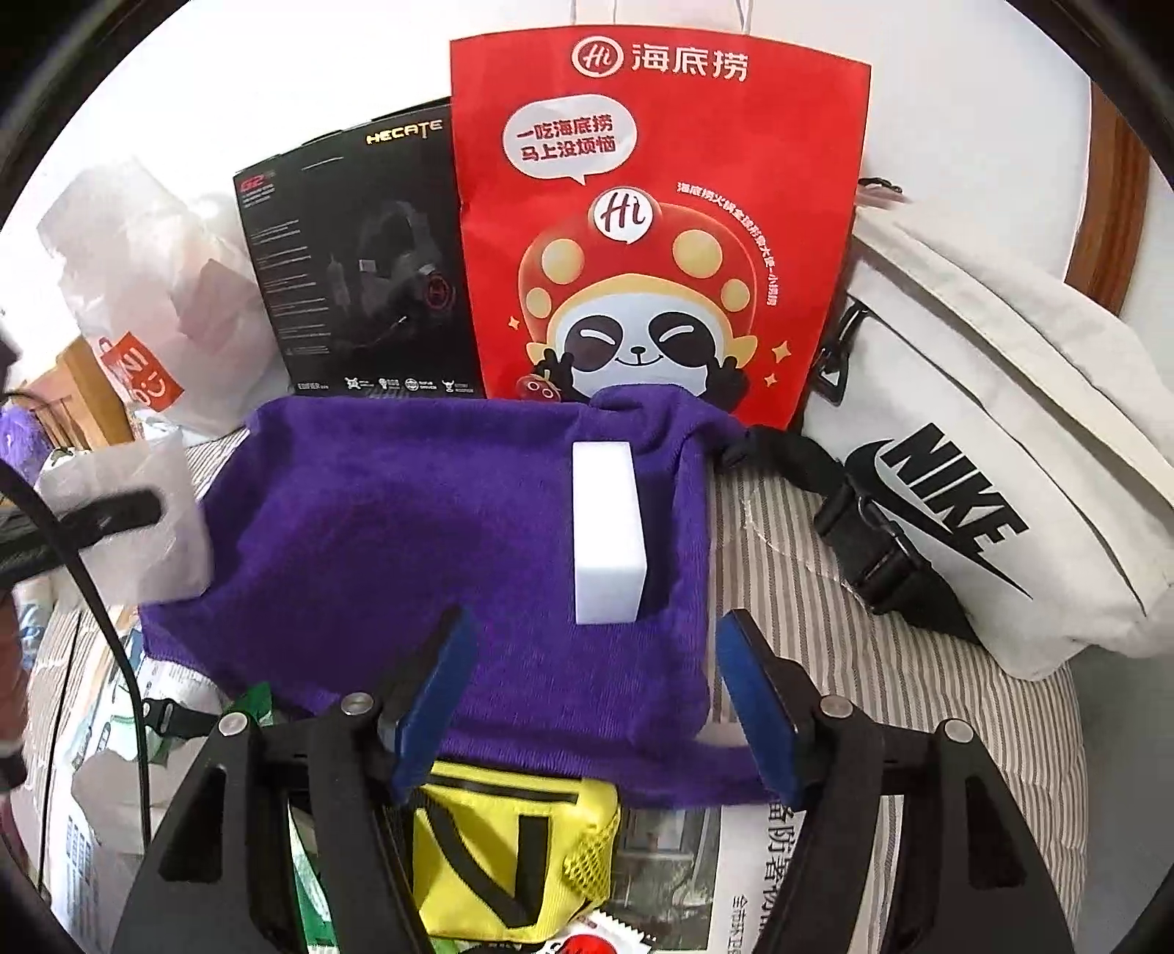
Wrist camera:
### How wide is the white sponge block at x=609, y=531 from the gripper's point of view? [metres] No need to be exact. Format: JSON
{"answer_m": 0.03}

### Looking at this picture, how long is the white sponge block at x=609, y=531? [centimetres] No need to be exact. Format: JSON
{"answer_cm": 9}

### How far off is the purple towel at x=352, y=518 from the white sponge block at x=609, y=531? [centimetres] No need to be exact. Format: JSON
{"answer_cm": 18}

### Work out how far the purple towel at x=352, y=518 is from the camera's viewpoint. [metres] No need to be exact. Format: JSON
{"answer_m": 0.26}

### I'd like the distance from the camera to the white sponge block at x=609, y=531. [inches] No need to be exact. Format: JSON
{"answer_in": 8}

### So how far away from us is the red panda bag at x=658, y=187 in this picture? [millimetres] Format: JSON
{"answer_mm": 203}

